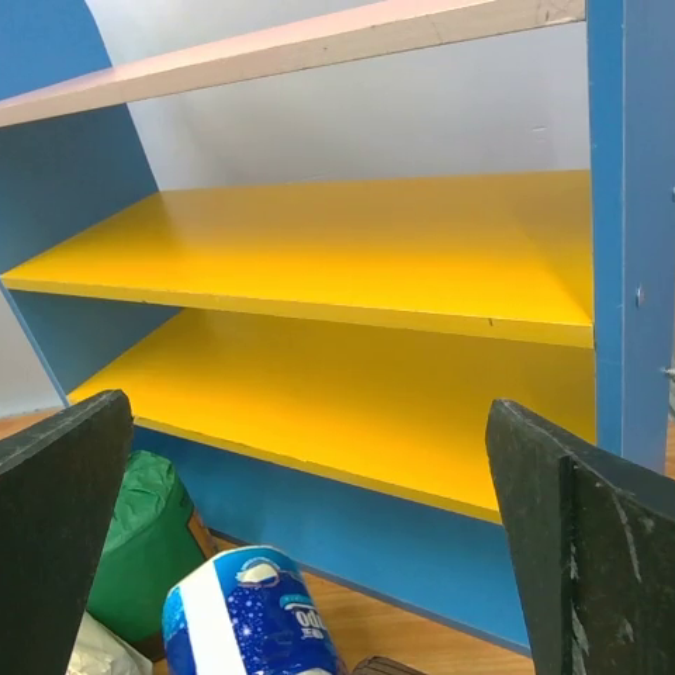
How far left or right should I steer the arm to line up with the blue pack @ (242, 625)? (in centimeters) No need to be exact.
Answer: Roughly 5 cm left for the blue pack @ (242, 625).
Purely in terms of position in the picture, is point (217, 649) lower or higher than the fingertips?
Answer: In the picture, point (217, 649) appears lower than the fingertips.
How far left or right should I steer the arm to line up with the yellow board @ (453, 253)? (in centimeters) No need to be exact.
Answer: Roughly 8 cm right for the yellow board @ (453, 253).
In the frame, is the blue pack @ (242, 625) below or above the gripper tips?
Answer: In the frame, the blue pack @ (242, 625) is below the gripper tips.
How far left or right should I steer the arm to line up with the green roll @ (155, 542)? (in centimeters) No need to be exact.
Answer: Roughly 12 cm left for the green roll @ (155, 542).
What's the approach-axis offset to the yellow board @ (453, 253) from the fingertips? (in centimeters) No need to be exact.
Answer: 17 cm ahead.
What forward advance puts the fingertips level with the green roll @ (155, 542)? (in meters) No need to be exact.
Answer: Close to 0.09 m.
